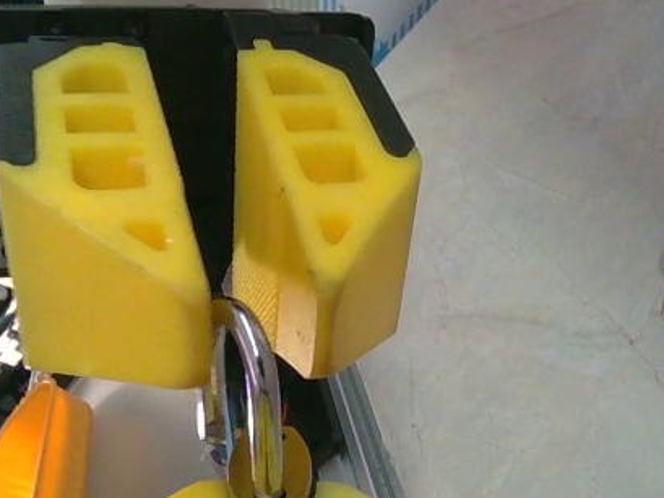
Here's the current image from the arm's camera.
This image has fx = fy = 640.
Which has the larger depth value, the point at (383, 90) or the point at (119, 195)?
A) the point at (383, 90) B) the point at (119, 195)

A)

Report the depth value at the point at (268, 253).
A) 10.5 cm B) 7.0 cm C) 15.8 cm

A)

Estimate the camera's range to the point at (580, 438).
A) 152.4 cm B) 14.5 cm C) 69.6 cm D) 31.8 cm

D)

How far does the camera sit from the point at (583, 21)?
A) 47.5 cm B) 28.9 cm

A)

